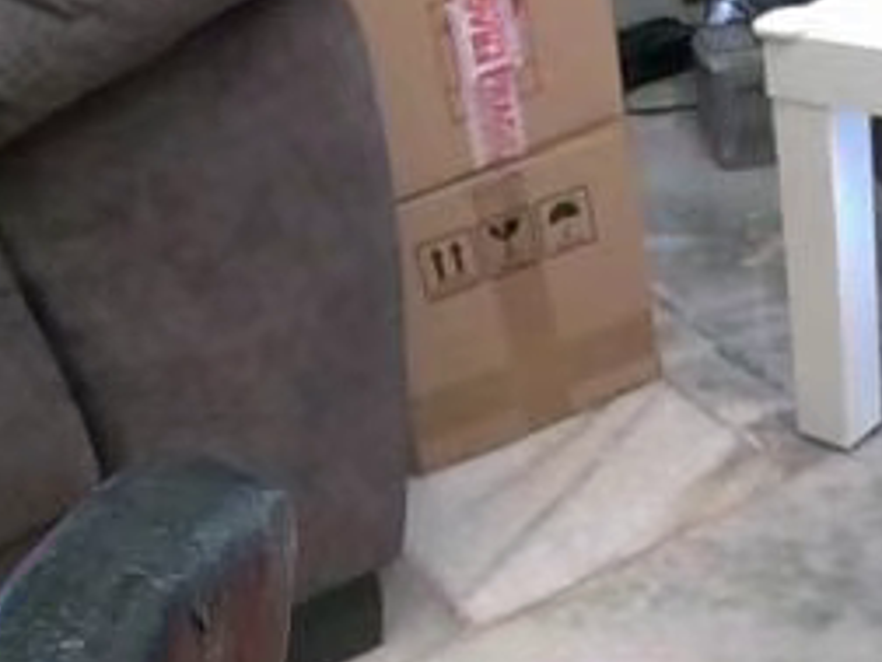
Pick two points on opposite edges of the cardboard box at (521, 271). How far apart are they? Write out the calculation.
Actual size ≈ 21.2 cm
Opposite edges: (509, 168), (539, 425)
Size in pixels = √((539 - 509)² + (425 - 168)²) = 259 px
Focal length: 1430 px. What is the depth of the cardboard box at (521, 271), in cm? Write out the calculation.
Distance = focal length · actual size / size in pixels = 1430 · 21.2 / 259 = 117.1 cm
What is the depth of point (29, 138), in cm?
71.1
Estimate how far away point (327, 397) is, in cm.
85.1
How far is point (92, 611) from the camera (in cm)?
7.3
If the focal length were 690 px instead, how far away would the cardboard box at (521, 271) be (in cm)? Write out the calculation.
Distance = focal length · actual size / size in pixels = 690 · 21.2 / 259 = 56.5 cm
